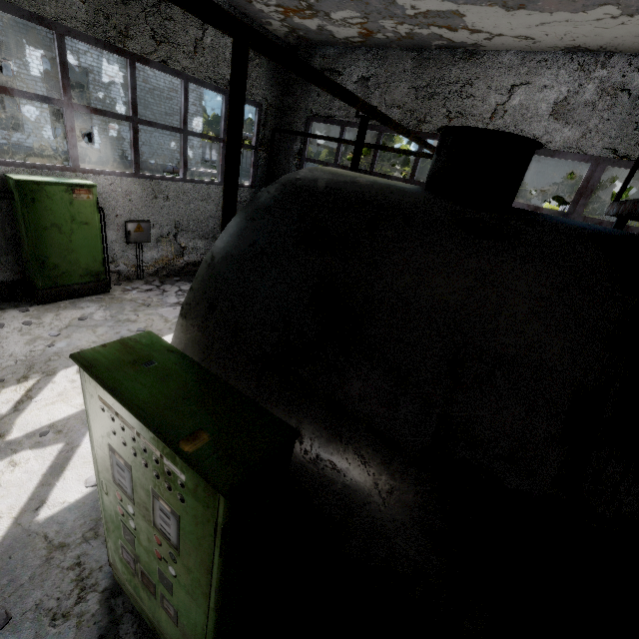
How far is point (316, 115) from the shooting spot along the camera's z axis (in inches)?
401

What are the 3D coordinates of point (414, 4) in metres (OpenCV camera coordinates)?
(1.88, -6.20, 6.29)

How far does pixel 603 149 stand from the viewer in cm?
688

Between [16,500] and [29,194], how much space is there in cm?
542

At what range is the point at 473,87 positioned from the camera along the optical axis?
25.6 feet

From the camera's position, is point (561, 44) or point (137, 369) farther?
point (561, 44)

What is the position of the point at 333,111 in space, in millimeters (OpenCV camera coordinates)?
(446, -6409, 9836)

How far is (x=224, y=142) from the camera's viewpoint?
943 cm

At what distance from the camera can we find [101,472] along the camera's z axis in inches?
88.3

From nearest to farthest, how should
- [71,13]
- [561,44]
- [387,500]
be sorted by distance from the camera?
[387,500] < [71,13] < [561,44]

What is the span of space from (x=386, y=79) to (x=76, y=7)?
23.0 feet

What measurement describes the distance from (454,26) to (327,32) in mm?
3434

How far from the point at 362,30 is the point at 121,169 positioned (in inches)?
1099

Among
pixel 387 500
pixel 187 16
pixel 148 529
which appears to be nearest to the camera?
pixel 387 500

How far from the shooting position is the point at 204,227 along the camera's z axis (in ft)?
32.7

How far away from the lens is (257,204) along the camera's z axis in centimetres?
252

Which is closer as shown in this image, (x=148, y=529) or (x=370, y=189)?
(x=148, y=529)

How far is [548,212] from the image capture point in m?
7.70

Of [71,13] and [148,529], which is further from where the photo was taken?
[71,13]

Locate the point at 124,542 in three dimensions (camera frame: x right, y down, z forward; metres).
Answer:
(-1.46, 1.67, 2.39)

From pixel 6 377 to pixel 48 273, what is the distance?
9.11 feet

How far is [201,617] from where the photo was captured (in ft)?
6.31

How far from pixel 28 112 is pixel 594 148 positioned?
32.5m
